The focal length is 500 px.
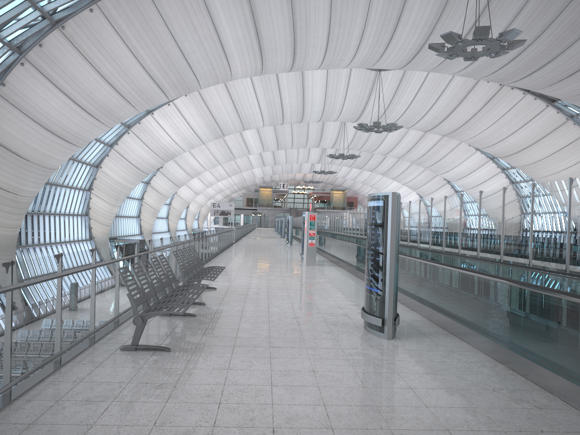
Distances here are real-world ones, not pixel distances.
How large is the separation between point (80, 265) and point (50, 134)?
2540 cm

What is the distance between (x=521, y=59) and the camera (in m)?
29.8

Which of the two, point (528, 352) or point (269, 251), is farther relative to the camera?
point (269, 251)

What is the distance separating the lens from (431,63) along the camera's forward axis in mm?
32069

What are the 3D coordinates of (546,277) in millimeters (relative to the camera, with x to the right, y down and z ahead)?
(3593, 838, 7041)

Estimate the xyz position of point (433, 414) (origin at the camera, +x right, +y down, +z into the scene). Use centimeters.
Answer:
(110, 152, 388)

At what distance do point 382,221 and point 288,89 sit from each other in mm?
38332

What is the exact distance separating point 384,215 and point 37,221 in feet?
114

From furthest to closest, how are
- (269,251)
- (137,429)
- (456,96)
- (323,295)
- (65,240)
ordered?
(456,96), (65,240), (269,251), (323,295), (137,429)

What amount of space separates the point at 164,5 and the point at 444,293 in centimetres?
2170

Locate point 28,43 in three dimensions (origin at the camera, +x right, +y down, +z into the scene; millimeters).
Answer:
(-12189, -8122, 23422)

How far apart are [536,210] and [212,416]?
6269 mm

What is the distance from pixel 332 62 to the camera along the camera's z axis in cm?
3178

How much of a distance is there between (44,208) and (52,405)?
36370 mm

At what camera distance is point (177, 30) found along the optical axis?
25.5 meters

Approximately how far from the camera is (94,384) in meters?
4.31

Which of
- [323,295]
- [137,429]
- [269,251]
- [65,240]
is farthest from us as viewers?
[65,240]

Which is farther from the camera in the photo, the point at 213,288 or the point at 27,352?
the point at 213,288

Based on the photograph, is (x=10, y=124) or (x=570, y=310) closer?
(x=570, y=310)

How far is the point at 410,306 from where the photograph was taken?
881 cm

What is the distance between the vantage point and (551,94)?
34.7 meters

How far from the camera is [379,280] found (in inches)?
258

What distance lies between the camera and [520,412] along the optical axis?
399 cm
